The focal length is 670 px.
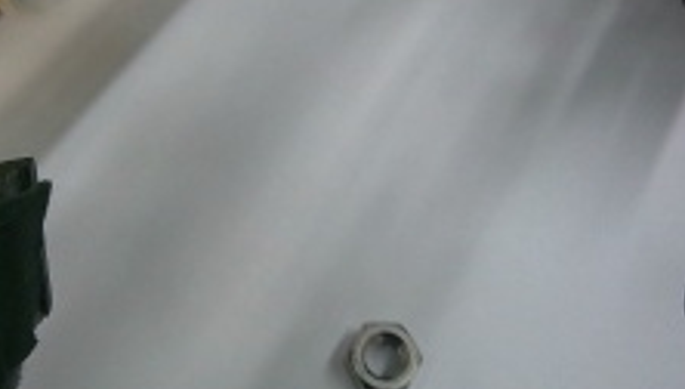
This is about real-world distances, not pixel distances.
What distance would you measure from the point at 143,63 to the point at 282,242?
91mm

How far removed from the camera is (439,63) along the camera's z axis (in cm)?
27.3

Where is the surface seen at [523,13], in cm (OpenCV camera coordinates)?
(7.7, -7.7, 28.8)

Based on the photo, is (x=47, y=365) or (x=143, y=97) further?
(x=143, y=97)

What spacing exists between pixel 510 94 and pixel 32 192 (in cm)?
21.9

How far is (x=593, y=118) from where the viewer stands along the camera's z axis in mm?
271

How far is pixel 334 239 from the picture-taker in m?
0.237

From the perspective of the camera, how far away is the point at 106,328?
0.704 ft

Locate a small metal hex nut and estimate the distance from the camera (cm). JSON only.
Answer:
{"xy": [387, 356], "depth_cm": 22.1}

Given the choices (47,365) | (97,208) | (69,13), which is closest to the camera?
(47,365)

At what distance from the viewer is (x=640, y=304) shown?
242 mm

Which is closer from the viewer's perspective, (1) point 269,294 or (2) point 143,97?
(1) point 269,294

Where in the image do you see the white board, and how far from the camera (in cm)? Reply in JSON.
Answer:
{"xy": [513, 103], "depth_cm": 26.9}

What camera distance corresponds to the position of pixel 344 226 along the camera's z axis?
240 mm

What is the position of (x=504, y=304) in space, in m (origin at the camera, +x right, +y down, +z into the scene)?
(0.055, 0.038, 0.236)

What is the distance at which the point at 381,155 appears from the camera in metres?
0.253

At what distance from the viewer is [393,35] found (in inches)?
10.84

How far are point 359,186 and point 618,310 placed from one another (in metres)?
0.100

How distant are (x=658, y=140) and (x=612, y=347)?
0.088 m
